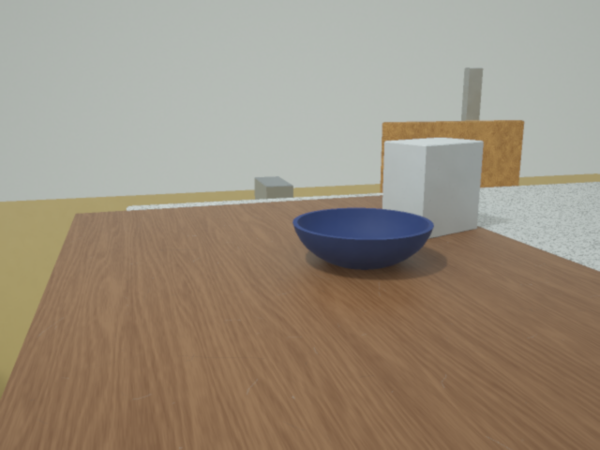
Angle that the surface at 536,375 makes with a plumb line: 90°
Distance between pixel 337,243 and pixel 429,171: 12 centimeters
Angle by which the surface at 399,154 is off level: 90°
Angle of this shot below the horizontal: 13°
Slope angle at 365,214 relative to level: 70°
